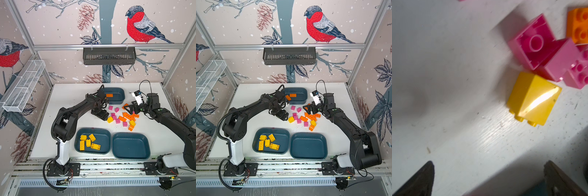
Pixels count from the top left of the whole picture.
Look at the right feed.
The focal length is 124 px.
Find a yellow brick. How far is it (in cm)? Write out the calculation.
Location: (532, 99)
Opposite edges: (520, 121), (542, 78)
Size in the image = √((542 − 520)² + (121 − 78)²) = 48 px
Physical size ≈ 4.3 cm
Depth = focal length × physical size / size in the image = 124 × 4.3 / 48 = 11.1 cm
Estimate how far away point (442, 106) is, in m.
0.130
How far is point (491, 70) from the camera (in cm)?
13.0
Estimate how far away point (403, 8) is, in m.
0.104
